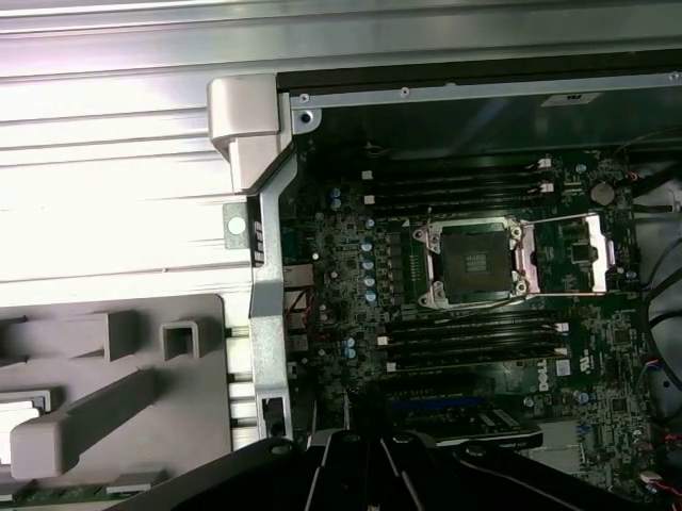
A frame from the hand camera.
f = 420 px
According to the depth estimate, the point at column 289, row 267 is 325 millimetres from the camera.
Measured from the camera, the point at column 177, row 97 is 375 millimetres away.
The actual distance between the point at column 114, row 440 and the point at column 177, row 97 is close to 306 millimetres.
